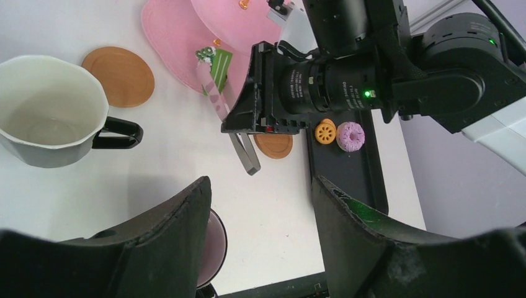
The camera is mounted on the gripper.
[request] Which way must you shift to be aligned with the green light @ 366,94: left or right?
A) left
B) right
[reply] B
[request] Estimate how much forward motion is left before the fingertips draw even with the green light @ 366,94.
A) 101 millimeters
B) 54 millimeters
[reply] A
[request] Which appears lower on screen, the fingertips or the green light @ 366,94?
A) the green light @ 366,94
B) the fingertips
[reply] B
